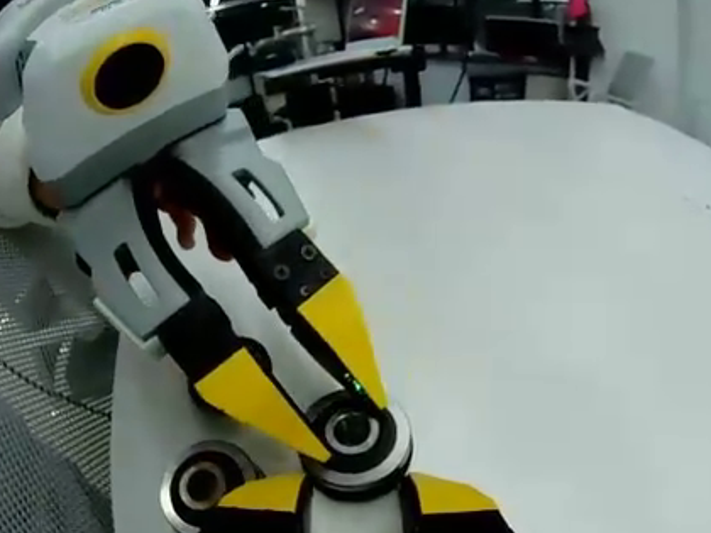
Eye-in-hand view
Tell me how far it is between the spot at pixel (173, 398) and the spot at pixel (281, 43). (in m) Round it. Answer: 3.79
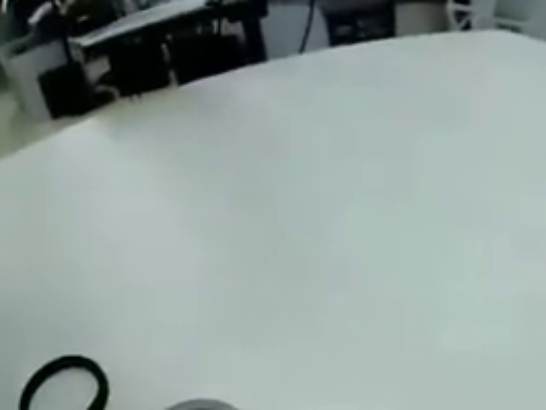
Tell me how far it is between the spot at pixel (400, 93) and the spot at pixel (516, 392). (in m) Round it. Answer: 0.39
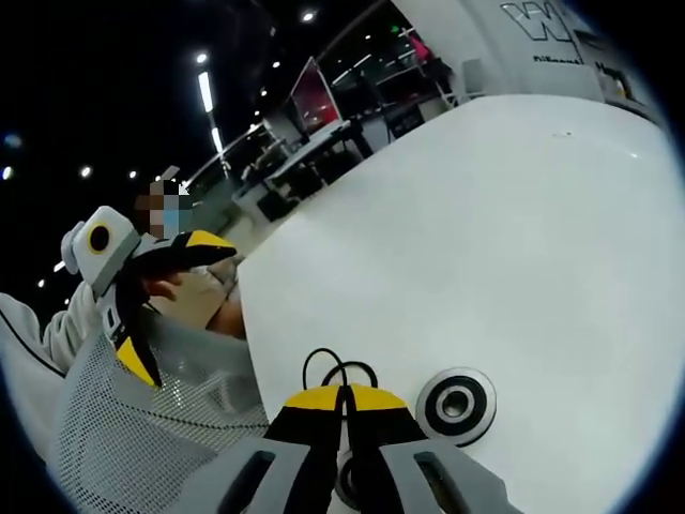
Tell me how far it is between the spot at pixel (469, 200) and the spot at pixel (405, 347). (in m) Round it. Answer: 0.18
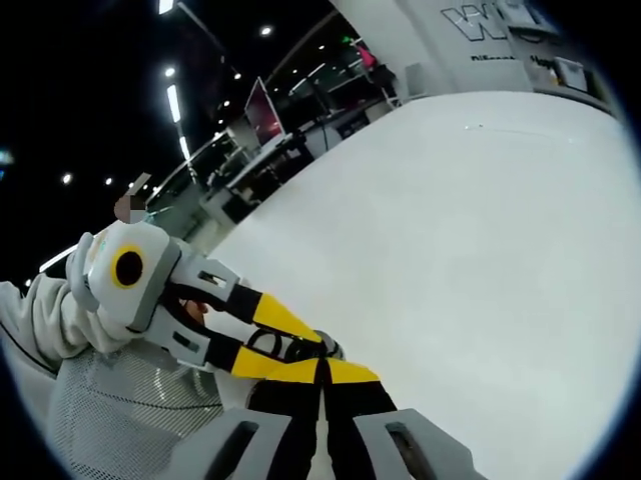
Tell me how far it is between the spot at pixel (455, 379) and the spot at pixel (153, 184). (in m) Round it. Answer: 5.17
